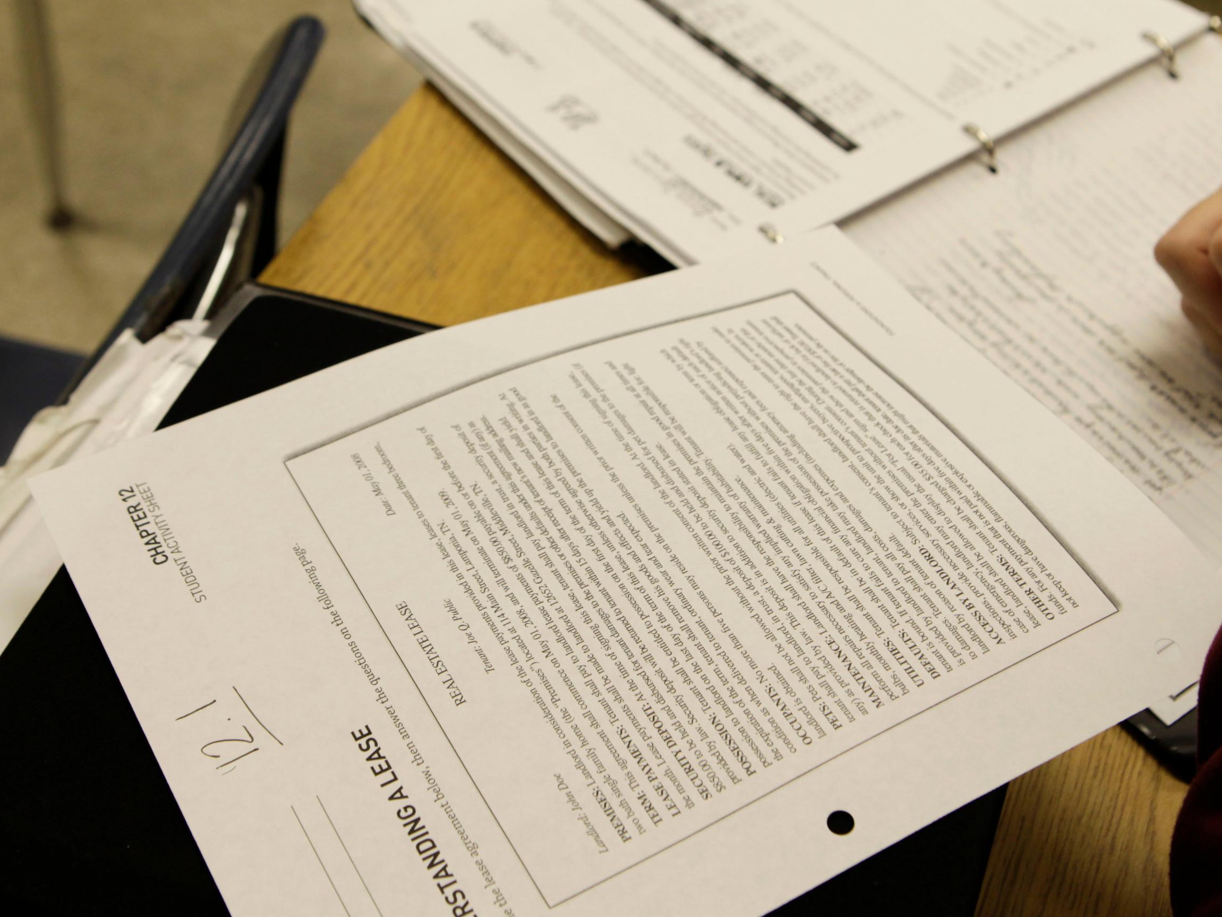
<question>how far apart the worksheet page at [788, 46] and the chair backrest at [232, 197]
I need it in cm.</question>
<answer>20.0 cm</answer>
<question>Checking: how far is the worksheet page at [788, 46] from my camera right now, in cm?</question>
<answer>60.9 cm</answer>
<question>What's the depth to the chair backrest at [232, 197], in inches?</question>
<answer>23.7 in</answer>
